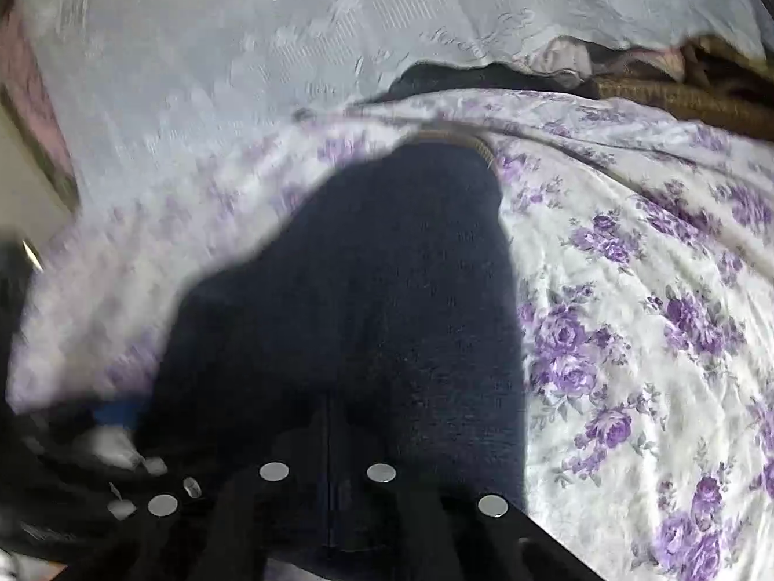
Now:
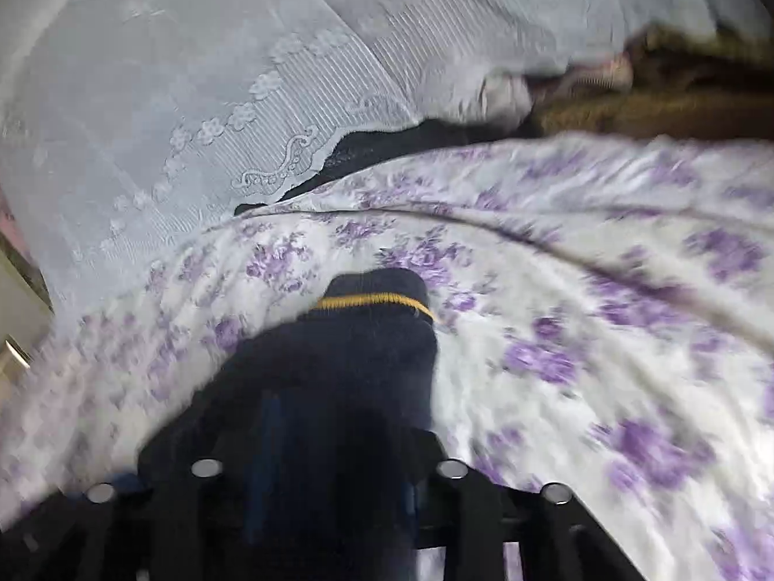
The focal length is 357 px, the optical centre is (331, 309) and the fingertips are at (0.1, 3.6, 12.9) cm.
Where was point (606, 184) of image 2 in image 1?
[654, 134]
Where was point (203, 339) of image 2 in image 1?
[269, 200]
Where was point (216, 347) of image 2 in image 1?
[284, 206]
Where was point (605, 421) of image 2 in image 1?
[655, 295]
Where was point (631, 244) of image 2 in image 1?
[673, 178]
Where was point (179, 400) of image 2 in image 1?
[242, 248]
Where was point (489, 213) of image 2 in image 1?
[555, 136]
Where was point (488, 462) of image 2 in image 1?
[565, 307]
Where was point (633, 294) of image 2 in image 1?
[672, 215]
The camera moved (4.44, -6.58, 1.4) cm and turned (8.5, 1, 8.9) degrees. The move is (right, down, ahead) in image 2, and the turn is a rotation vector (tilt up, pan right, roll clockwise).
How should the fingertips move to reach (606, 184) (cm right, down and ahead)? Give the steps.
Match in image 1: (654, 134)
Lens distortion: too large to triangulate
Estimated depth ~ 18.4 cm
Right of the camera ~ 19.4 cm
Down from the camera ~ -8.9 cm
From the fingertips = (right, down, depth) - fingertips = (19.4, -8.9, 18.4) - (0.1, 3.6, 12.9) = (19.3, -12.5, 5.5) cm
Between the fingers? no
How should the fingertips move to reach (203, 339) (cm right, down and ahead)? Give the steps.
Match in image 1: (269, 200)
Lens distortion: small
Without the rotation = (269, 200) rotated by (-8.5, -1, -8.9) degrees = (253, 266)
Disparity in y = 266 - 339 = -73 px
Pixels from centre = 266 - 309 = -43 px
Depth = (focal length * move down - pixels from centre * move ahead) / disparity = (357 * (-6.58) - (-43) * 1.4) / (-73) = (-2349.06 - (-60.2)) / (-73) = -2288.86 / (-73) = 31.4 cm
Right of the camera ~ -11.8 cm
Down from the camera ~ 2.7 cm
From the fingertips = (right, down, depth) - fingertips = (-11.8, 2.7, 31.4) - (0.1, 3.6, 12.9) = (-11.9, -0.9, 18.5) cm
Between the fingers? no
